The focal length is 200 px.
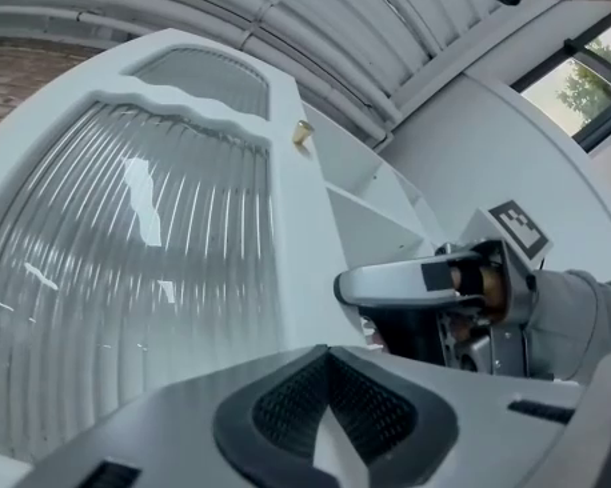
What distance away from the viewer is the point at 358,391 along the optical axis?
2.91 inches

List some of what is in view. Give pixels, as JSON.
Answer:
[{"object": "small brass knob", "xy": [302, 135]}]

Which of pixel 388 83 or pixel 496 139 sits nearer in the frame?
pixel 496 139

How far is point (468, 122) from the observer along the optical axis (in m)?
0.933

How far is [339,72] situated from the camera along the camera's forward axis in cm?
86.0

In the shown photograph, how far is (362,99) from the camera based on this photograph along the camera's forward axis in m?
1.162

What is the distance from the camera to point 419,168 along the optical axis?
47.00 inches

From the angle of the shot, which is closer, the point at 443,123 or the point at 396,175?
the point at 396,175

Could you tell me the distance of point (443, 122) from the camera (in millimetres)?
1084

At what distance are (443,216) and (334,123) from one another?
88.7cm

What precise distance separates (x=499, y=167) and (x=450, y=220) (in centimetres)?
41.5

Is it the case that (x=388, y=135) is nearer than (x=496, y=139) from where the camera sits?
No

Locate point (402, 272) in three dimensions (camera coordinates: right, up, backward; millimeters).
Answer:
(56, -17, -108)

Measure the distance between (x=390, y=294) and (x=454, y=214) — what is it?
46.20 inches

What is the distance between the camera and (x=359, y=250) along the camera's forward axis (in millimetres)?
467

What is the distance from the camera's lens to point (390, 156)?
143.0 cm

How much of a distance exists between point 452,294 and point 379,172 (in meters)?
0.650

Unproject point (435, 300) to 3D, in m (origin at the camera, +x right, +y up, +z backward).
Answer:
(0.074, -0.033, -0.099)
